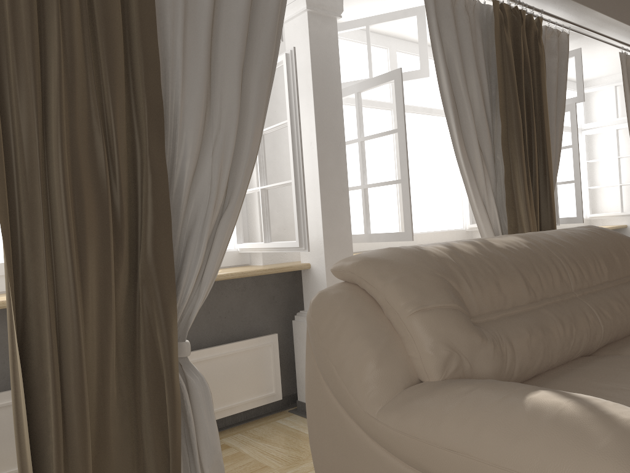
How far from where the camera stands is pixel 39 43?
5.23 feet

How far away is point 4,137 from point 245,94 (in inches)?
35.0

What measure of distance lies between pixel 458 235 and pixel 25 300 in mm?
3342

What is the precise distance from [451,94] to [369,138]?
0.50m

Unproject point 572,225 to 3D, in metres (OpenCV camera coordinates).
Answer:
(2.58, -0.11, 5.46)

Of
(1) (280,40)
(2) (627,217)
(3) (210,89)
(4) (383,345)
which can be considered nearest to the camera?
(4) (383,345)

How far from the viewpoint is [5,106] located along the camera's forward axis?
1548 millimetres

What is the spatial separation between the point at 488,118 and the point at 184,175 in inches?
76.3

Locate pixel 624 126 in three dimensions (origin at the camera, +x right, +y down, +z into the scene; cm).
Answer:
(301, -107, 530)

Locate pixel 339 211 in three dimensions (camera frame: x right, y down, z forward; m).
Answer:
(0.13, -0.13, 2.86)

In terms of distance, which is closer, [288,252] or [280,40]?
[280,40]

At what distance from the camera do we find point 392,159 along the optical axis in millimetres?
3861

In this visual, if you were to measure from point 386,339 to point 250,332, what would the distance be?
4.87 ft

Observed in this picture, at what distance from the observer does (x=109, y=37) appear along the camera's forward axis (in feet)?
5.54

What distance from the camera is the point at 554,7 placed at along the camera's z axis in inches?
140

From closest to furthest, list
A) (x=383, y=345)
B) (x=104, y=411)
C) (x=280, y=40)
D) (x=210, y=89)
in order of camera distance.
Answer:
(x=383, y=345) < (x=104, y=411) < (x=210, y=89) < (x=280, y=40)

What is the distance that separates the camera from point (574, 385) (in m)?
1.57

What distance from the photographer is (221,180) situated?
200cm

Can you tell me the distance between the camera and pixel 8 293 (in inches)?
60.5

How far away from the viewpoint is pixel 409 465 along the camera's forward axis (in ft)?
4.52

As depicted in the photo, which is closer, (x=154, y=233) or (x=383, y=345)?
(x=383, y=345)

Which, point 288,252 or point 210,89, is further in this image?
point 288,252

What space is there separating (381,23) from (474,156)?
99 centimetres
